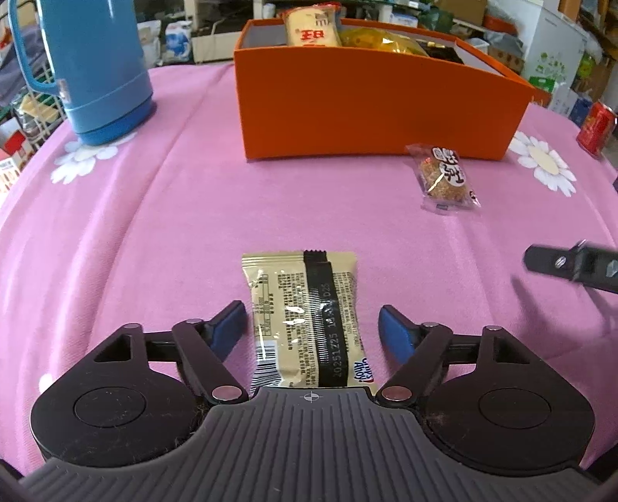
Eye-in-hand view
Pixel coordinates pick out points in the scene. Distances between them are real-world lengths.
Measure the straight-line distance from pixel <73, 167> to pixel <340, 420>. Roughly is fine.

It comes to 0.38 m.

What's the range from the camera to pixel <483, 370>? Roughly is fine.

Close to 0.06 m.

Tell me the distance from the viewpoint to pixel <303, 276>. Roughly is fine.

Approximately 0.16 m.

